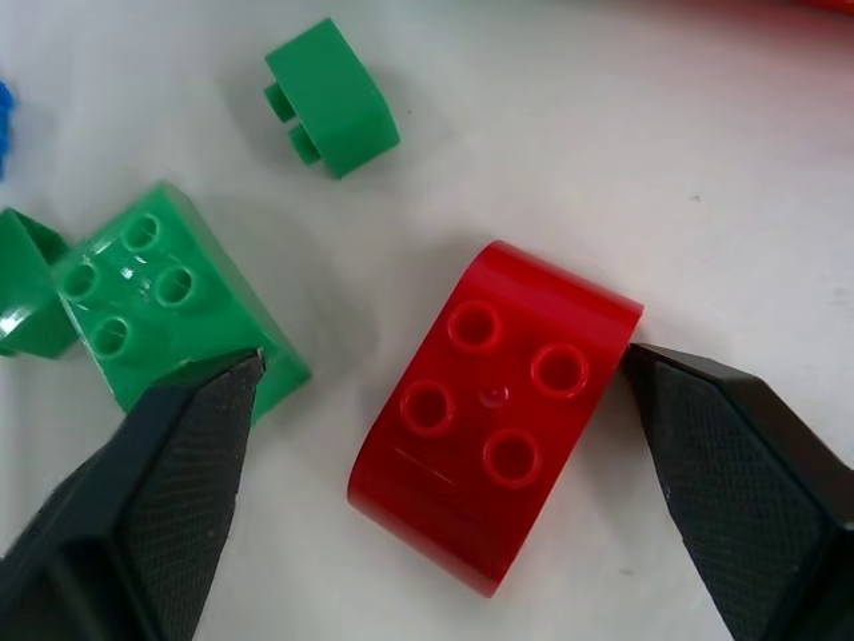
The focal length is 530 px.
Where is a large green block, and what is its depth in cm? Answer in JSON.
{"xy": [175, 302], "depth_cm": 10.5}
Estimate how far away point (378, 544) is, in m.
0.10
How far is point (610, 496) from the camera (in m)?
0.10
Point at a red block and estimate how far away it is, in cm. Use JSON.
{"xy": [499, 407], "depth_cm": 8.7}
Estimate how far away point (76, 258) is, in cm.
11.4
